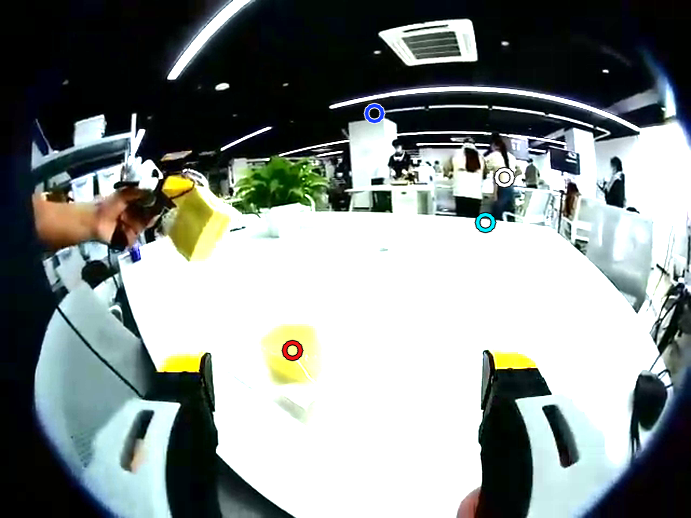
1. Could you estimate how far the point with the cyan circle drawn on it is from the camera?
Approx. 0.883 metres.
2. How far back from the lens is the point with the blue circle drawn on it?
Approx. 4.821 metres.
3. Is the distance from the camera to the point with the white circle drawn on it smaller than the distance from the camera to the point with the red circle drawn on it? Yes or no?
No.
